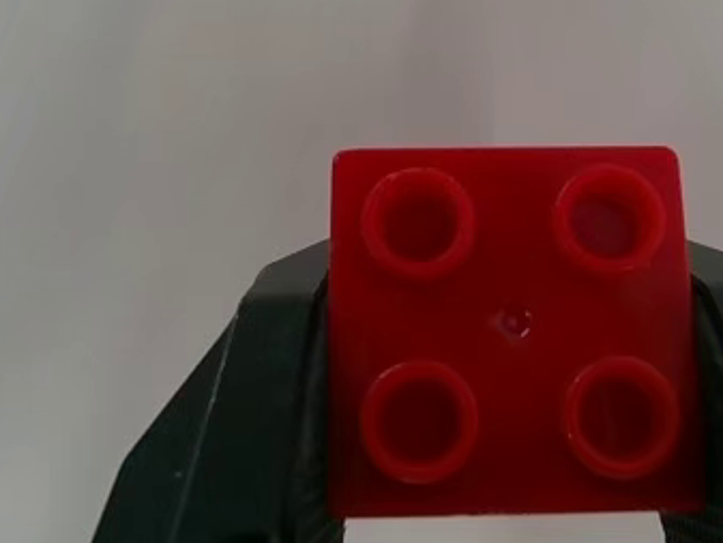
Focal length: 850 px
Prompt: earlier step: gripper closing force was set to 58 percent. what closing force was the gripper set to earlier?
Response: 58 percent

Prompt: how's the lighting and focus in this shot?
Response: it's a bit dim and slightly soft, but the main object is still easy to make out.

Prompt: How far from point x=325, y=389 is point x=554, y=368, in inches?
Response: 0.8

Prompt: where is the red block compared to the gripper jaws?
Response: the red block is between the two dark gripper jaws.

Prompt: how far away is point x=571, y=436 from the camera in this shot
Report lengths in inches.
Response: 2.8

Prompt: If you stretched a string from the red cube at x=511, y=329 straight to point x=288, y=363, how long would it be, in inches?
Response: 0.7

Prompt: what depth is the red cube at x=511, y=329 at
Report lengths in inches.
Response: 2.9

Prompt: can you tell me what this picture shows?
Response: a red toy block with four round hollow studs is held between the dark jaws of a gripper, over a plain pale surface.

